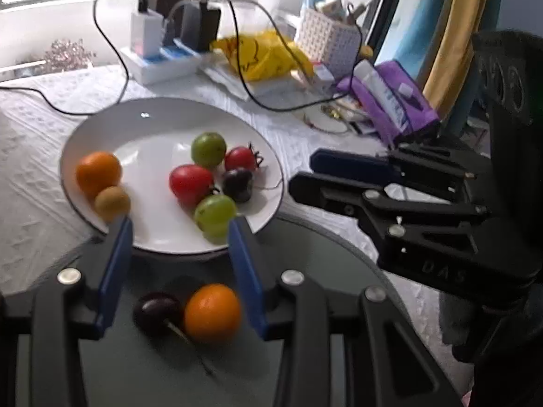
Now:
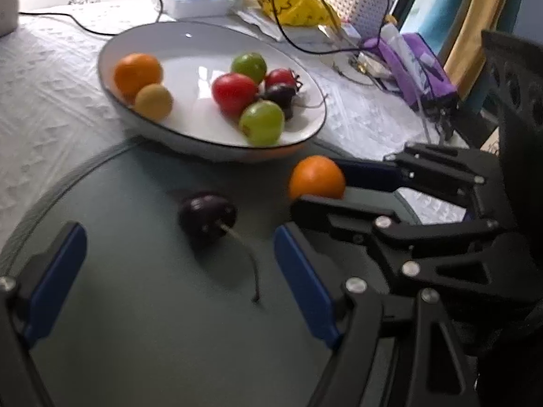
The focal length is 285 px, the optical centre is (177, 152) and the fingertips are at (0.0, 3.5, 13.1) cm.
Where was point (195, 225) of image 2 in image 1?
[148, 323]
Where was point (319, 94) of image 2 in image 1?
[278, 170]
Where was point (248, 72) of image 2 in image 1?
[206, 156]
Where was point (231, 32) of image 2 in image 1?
[192, 105]
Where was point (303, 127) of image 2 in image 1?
[260, 209]
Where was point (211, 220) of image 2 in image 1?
[160, 319]
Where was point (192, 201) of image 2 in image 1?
[143, 304]
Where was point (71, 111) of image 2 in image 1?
[42, 207]
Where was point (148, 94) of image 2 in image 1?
[104, 199]
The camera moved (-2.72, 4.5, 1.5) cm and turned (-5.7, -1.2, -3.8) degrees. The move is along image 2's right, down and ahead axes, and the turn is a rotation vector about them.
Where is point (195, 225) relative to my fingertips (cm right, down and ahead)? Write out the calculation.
Same point in image 1: (148, 323)
Lens distortion: too large to triangulate
Depth by eye ≈ 12.6 cm
Right of the camera = (x - centre x) · depth / focal length = (195 - 177) · 12.6 / 285 = 0.8 cm
Down from the camera = (y - centre y) · depth / focal length = (225 - 152) · 12.6 / 285 = 3.2 cm
From the fingertips = (right, down, depth) - fingertips = (0.8, 3.2, 12.6) - (0.0, 3.5, 13.1) = (0.8, -0.3, -0.5) cm
Between the fingers? yes
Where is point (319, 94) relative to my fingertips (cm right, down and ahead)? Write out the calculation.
Same point in image 1: (278, 170)
Lens distortion: too large to triangulate
Depth by eye ≈ 20.5 cm
Right of the camera ≈ 11.4 cm
Down from the camera ≈ -4.7 cm
From the fingertips = (right, down, depth) - fingertips = (11.4, -4.7, 20.5) - (0.0, 3.5, 13.1) = (11.4, -8.2, 7.4) cm
Between the fingers? no
